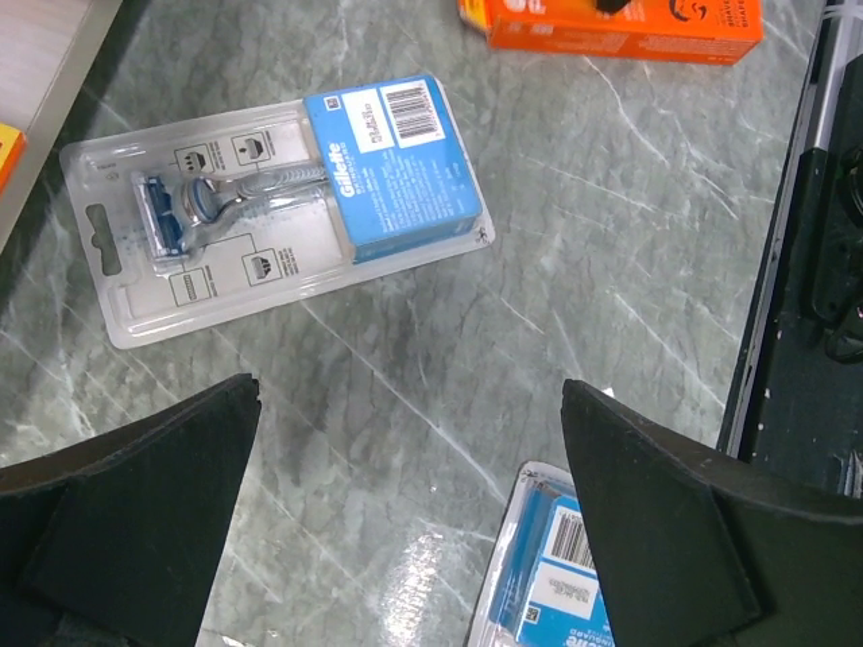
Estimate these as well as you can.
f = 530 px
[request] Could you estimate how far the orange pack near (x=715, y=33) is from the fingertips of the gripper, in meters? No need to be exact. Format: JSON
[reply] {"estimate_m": 0.32}
